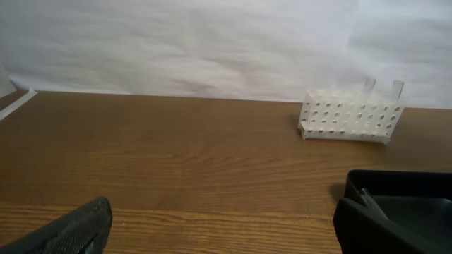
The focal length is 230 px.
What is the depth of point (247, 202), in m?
0.322
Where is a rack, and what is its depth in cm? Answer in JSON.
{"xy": [350, 115], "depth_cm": 44.9}
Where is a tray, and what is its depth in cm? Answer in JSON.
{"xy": [402, 187], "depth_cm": 33.2}
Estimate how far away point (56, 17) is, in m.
0.544
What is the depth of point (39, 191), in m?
0.325
